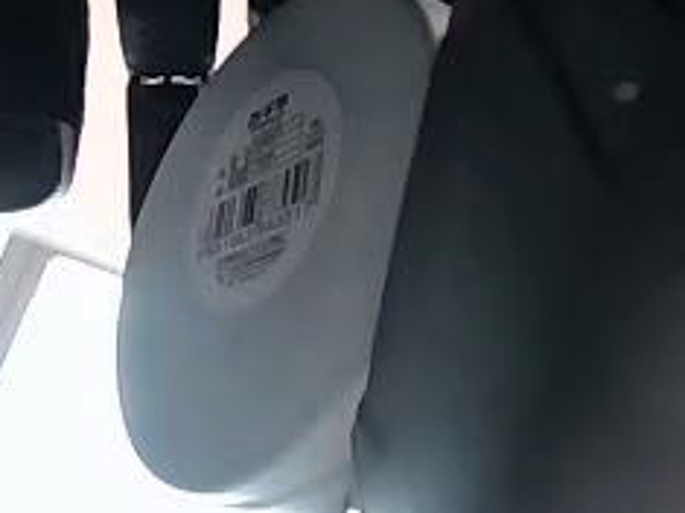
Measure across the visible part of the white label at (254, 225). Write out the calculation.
Physical size ~ 2.7 cm
Opposite edges: (227, 309), (305, 74)
Size in pixels = sqrt((305 - 227)**2 + (309 - 74)**2) = 248 px
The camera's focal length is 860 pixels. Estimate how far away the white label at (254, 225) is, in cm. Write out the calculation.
Depth = focal length * physical size / size in pixels = 860 * 2.7 / 248 = 9.4 cm
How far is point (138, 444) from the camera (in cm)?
10.3
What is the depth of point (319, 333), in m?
0.082
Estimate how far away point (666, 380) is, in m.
0.048
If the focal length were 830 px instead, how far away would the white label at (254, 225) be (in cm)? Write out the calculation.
Depth = focal length * physical size / size in pixels = 830 * 2.7 / 248 = 9.0 cm
